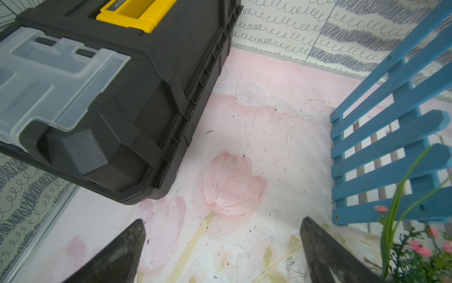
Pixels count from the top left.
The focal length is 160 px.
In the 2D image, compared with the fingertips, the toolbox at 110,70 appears higher.
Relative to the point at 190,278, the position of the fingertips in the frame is higher.
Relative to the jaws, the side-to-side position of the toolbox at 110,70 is 10.0 cm left.
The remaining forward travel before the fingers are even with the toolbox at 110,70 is 8.9 cm.
